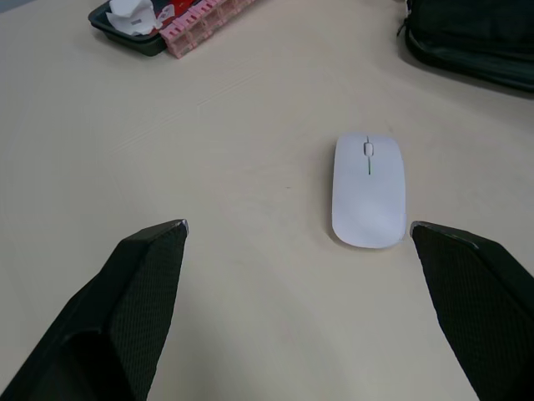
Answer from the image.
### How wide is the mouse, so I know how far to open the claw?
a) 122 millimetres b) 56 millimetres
b

